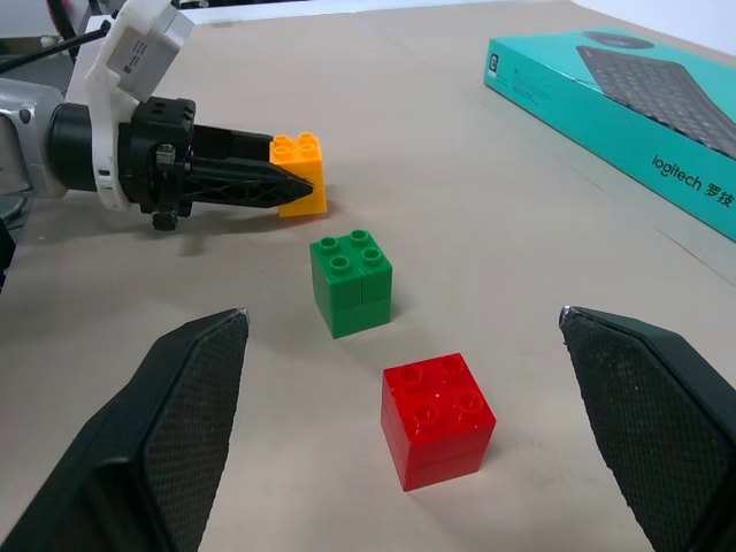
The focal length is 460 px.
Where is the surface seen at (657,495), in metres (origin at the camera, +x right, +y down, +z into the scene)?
(0.046, 0.034, 0.070)

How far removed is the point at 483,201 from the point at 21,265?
28.3 cm

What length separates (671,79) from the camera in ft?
1.189

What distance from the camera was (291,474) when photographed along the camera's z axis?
0.170 metres

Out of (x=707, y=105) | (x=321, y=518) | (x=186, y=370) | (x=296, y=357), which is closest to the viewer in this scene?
(x=186, y=370)

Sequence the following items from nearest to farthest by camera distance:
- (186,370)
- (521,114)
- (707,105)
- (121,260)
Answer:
(186,370), (121,260), (707,105), (521,114)

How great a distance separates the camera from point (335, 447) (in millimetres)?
179

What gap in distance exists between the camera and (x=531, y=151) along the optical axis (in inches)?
14.30

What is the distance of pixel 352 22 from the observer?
0.636 m

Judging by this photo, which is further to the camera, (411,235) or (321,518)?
(411,235)

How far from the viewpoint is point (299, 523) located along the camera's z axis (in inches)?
6.21

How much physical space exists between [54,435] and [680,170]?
1.228 ft

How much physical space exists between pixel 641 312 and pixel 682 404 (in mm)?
196

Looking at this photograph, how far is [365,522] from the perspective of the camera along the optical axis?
15.9 centimetres

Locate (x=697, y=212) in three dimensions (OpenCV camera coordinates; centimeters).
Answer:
(21.6, -4.1, 29.1)

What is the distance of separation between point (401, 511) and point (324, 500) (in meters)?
0.028

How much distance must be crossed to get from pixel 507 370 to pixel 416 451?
81 millimetres

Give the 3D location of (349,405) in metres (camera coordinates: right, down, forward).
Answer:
(-0.006, 0.055, 0.193)

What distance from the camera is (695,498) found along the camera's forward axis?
62mm

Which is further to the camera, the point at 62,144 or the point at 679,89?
the point at 679,89

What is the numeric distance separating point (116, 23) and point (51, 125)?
71 mm

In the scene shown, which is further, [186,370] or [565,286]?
[565,286]

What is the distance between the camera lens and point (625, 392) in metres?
0.077
